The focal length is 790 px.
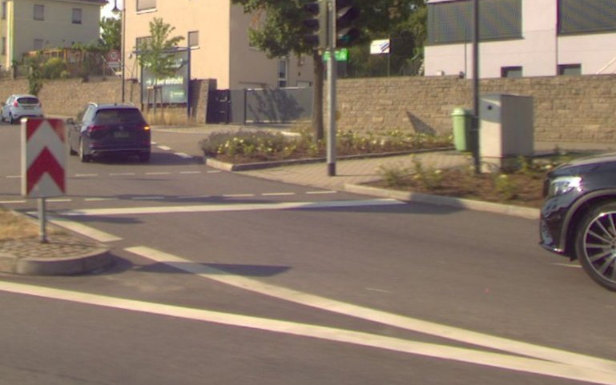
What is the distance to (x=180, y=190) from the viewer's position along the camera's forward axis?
13.2 m

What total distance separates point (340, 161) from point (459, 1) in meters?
19.3

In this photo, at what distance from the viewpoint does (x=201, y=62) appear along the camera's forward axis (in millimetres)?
44599

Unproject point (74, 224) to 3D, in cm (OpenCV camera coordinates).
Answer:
(-292, 41, 966)

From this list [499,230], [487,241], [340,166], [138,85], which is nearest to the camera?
[487,241]

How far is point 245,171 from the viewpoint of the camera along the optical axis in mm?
16636

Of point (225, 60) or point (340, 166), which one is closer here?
point (340, 166)

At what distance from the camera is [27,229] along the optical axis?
8.24m

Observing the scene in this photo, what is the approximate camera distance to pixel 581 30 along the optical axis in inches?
1260

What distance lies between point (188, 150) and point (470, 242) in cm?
1484

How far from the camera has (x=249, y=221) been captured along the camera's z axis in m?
10.0

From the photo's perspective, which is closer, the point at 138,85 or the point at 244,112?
the point at 244,112

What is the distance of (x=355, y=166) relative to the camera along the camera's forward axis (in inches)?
673

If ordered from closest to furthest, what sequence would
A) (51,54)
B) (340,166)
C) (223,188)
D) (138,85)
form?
(223,188), (340,166), (138,85), (51,54)

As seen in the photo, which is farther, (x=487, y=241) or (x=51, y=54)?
(x=51, y=54)

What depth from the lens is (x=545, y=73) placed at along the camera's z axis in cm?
3288

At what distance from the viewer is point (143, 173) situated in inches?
640

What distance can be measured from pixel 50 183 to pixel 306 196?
5.68m

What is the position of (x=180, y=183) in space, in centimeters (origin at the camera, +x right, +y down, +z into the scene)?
(-232, -13, 1418)

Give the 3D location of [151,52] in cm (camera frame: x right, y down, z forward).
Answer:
(-730, -629, 3602)

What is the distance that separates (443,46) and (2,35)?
40.0m

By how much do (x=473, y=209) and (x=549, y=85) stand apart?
18.0 m

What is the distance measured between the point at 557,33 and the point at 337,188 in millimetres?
21789
